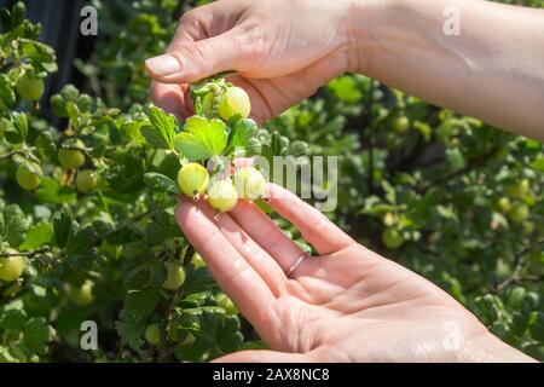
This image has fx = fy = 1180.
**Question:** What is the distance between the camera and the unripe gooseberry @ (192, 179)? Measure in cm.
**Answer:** 60.8 centimetres

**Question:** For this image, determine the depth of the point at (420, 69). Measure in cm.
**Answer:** 78.3 centimetres

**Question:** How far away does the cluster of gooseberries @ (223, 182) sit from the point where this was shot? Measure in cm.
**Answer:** 61.8 centimetres

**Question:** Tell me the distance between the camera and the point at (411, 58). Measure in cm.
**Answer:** 78.2 centimetres

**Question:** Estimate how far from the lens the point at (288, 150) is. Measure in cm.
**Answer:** 67.5 centimetres

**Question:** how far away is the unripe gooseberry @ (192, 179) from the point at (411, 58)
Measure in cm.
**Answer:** 23.4 centimetres

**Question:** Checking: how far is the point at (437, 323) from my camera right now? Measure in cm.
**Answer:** 59.6 centimetres

